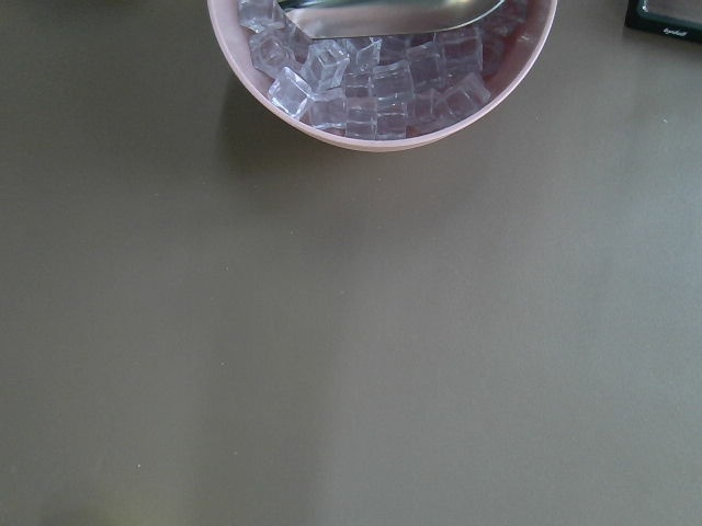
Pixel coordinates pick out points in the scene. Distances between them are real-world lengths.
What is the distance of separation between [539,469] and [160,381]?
278 millimetres

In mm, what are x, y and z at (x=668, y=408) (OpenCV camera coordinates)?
(223, 103, 356)

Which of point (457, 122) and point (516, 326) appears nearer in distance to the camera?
point (457, 122)

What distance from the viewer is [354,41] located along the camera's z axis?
0.320 metres

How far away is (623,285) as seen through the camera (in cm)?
36.2

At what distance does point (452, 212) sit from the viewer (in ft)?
1.214

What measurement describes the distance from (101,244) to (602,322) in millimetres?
370

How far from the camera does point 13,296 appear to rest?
0.378 meters

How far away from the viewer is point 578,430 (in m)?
0.357

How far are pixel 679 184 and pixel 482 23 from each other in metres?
0.185

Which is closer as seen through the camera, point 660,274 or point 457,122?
point 457,122

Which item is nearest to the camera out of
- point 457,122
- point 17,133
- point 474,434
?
point 457,122

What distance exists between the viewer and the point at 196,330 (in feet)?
1.220

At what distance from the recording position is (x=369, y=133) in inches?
12.78

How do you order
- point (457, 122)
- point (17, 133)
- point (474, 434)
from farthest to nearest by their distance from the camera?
1. point (17, 133)
2. point (474, 434)
3. point (457, 122)

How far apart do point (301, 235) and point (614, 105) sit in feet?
0.815

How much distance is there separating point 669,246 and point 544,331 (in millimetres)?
109

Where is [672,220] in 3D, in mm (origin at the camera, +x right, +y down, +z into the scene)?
(230, -29, 364)

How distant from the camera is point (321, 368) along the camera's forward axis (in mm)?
367

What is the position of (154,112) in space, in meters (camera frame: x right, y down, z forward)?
(-0.150, -0.113, 0.383)

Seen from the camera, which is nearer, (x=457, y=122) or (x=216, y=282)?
(x=457, y=122)

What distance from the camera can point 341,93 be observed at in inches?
12.84

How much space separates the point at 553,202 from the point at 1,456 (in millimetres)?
445
